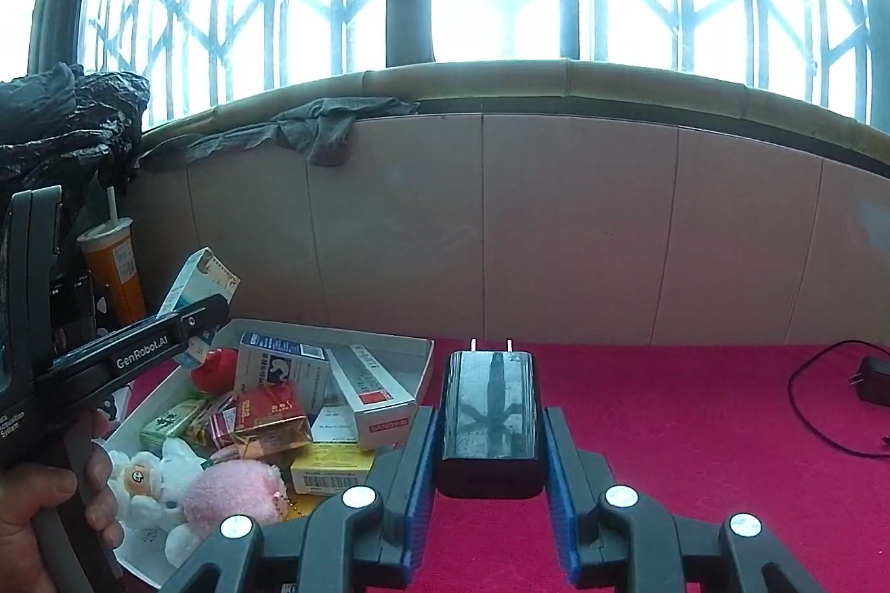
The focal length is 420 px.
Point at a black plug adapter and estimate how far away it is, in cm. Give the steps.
Position in the image: (492, 413)
Endpoints: (440, 418), (542, 420)
Size in pixels = sqrt((542 - 440)**2 + (420 - 418)**2) = 102 px
Physical size ~ 2.8 cm
Distance = focal length * physical size / size in pixels = 420 * 2.8 / 102 = 11.5 cm
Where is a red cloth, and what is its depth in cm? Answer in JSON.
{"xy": [481, 588], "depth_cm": 21.8}
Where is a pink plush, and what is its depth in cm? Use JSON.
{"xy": [248, 487], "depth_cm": 19.9}
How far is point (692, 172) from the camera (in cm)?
38.0
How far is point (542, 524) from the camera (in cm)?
26.3
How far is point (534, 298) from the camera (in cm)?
45.9
